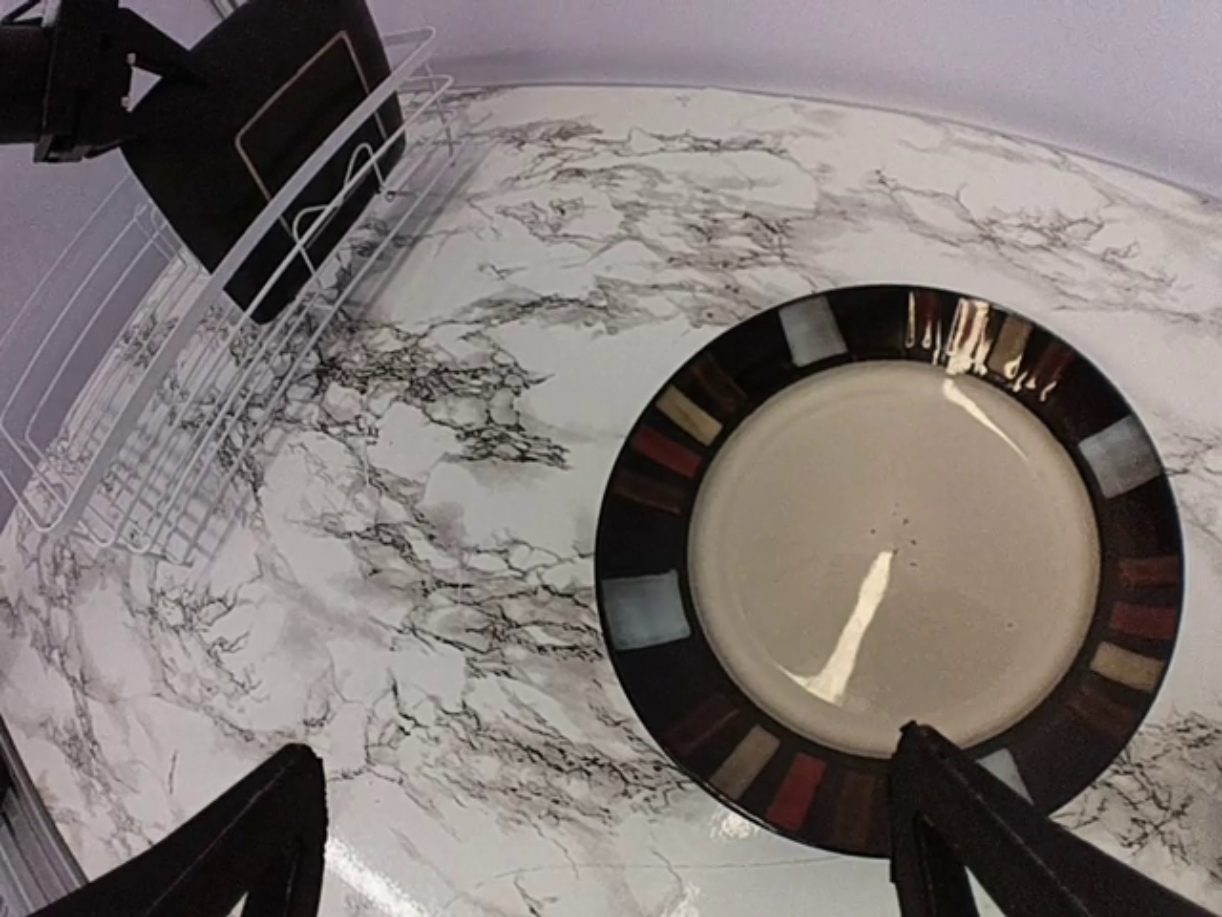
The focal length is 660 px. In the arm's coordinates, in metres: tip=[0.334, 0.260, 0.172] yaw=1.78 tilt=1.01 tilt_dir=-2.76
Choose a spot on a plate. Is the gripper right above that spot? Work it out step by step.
Plate: at (888, 511)
Where the gripper would land: (694, 793)
Error right in the image ≈ 0.078 m
Error up in the image ≈ 0.095 m
Image right, in the arm's axes = (cos(yaw), sin(yaw)) = (cos(1.78), sin(1.78)) = (-0.208, 0.978)
Image up, in the arm's axes = (-sin(yaw), cos(yaw)) = (-0.978, -0.208)
Move = error right · image right + error up · image up = 0.078 · (-0.208, 0.978) + 0.095 · (-0.978, -0.208) = (-0.109, 0.057) m
New position = tip + move = (0.334, 0.260) + (-0.109, 0.057) = (0.225, 0.317) m
Distance to move = √((-0.109)² + 0.057²) = 0.123 m
Lined up (within 0.02 m)? 0.123 ≥ 0.02, so no
